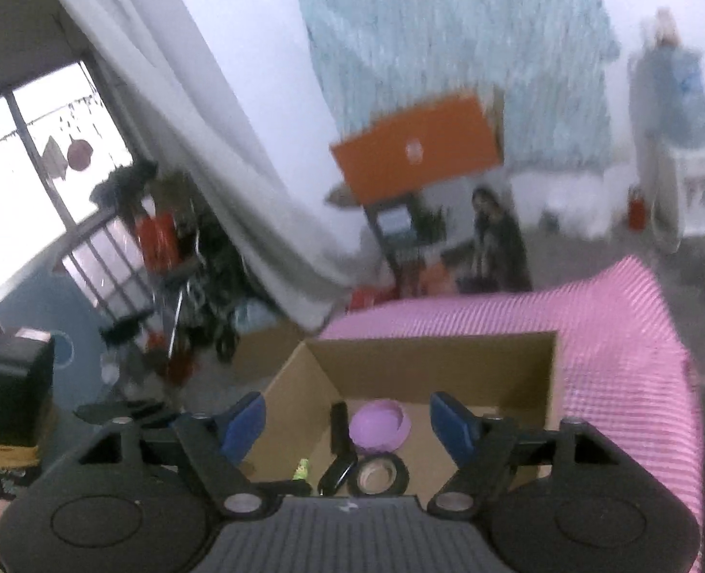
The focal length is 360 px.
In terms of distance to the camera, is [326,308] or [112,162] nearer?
[326,308]

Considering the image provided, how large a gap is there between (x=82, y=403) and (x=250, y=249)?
1.432 meters

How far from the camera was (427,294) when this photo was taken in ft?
3.856

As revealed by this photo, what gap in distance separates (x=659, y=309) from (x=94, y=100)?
2872 millimetres

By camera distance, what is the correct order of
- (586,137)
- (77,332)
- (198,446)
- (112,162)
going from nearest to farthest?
(198,446)
(586,137)
(77,332)
(112,162)

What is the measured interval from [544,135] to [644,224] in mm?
568

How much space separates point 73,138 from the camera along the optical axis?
4.799ft

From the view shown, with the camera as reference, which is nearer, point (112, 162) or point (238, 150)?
point (238, 150)

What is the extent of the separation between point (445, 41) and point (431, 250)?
92.7cm

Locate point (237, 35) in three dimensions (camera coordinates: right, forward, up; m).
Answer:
(-0.447, 1.132, 1.012)

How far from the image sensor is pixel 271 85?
128.3cm

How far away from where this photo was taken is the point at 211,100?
1.154 m

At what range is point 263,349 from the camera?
1.524m

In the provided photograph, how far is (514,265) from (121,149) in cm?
269.5

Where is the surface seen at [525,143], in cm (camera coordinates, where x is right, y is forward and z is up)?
(73.8, 133.5, 62.1)

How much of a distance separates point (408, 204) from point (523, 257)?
14.76 inches

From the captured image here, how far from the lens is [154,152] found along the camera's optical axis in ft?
7.441

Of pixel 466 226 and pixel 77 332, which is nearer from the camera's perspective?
pixel 466 226

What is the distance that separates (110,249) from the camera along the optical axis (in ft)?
6.357

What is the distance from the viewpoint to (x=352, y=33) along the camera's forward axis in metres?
1.324

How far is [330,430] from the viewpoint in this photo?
45.8 centimetres

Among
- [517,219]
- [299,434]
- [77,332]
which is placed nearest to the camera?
[299,434]

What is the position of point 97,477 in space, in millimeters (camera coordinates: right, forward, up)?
(-51, 50, -36)
